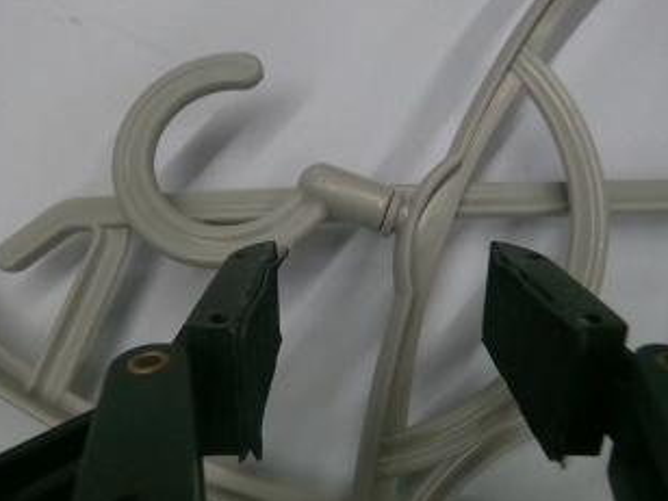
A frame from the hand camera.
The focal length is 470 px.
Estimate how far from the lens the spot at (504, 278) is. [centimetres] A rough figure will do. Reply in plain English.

The camera sees the spot at (504, 278) at a depth of 9 centimeters.

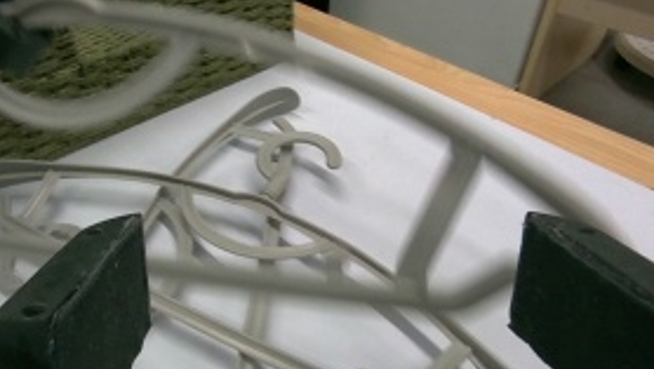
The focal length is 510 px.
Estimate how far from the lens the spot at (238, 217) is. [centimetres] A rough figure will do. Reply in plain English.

The camera sees the spot at (238, 217) at a depth of 37 centimeters.

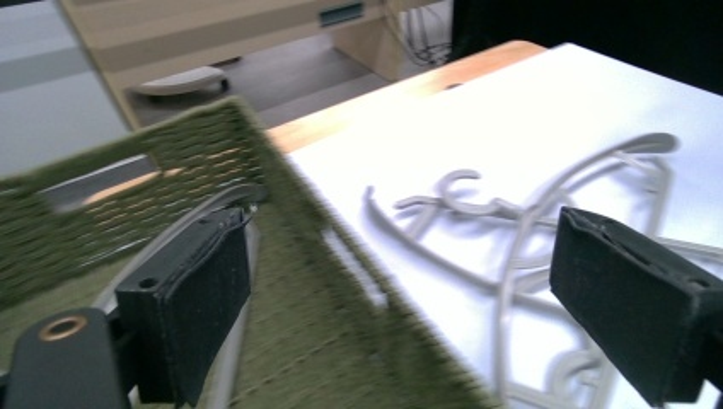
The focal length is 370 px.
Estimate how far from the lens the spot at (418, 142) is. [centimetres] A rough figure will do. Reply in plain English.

The camera sees the spot at (418, 142) at a depth of 46 centimeters.

